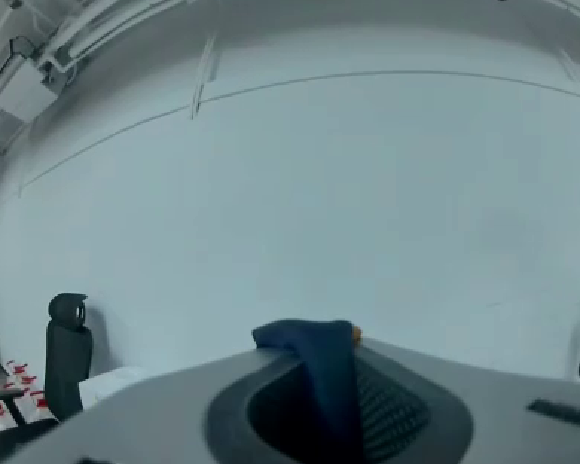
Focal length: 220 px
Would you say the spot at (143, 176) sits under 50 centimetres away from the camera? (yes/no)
no

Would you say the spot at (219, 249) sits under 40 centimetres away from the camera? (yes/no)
no

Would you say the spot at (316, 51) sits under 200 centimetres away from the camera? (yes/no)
yes

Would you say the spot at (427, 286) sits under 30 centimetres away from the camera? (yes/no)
no

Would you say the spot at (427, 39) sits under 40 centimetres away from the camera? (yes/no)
no

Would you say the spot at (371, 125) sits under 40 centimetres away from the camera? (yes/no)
no

